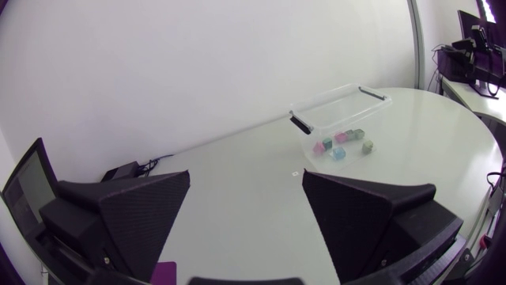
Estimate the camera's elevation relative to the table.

About 38.4 cm

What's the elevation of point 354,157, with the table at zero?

About 0.0 cm

